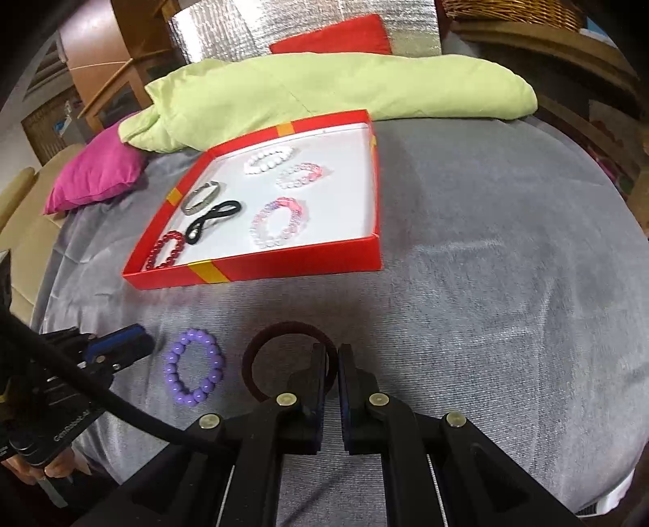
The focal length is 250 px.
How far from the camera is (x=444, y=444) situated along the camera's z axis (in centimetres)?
5.9

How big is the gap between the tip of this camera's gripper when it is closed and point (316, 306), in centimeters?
3.9

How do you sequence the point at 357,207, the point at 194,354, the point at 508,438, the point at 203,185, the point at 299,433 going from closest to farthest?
the point at 299,433 < the point at 508,438 < the point at 194,354 < the point at 357,207 < the point at 203,185

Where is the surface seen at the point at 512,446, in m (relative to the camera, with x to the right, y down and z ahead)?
(0.100, 0.088, 0.086)

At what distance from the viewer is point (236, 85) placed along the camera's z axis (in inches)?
12.13

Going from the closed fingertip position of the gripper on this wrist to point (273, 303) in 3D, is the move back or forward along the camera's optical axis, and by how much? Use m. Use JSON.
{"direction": "forward", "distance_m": 0.039}

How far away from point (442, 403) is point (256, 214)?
0.711ft

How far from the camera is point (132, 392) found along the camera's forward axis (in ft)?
0.509

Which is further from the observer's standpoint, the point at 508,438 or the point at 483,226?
the point at 483,226

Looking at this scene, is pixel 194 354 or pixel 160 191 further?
pixel 160 191

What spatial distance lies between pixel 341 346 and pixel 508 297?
0.113 meters

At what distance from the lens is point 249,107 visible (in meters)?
0.335

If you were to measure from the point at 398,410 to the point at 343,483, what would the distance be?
2.77 inches

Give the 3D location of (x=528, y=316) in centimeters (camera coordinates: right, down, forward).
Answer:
(12.7, 1.9, 12.0)

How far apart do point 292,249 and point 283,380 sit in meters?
0.079

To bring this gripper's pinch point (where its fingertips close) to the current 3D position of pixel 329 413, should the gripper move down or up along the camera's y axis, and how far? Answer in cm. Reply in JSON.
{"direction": "down", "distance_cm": 3.2}

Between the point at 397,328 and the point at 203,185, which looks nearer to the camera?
the point at 397,328

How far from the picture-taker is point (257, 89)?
1.028 feet

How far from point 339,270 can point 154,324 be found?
174 millimetres

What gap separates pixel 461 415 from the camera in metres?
0.066

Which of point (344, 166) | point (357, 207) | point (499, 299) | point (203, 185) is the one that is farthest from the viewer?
point (203, 185)

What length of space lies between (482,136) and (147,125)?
643 mm

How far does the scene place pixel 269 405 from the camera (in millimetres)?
74

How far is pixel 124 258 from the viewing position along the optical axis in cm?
27.6

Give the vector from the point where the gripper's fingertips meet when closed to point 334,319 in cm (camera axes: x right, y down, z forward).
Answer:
(0.3, -1.6, 2.3)

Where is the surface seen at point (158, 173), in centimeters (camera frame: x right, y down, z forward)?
(-41.8, -27.7, 46.2)

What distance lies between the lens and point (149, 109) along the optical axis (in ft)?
1.165
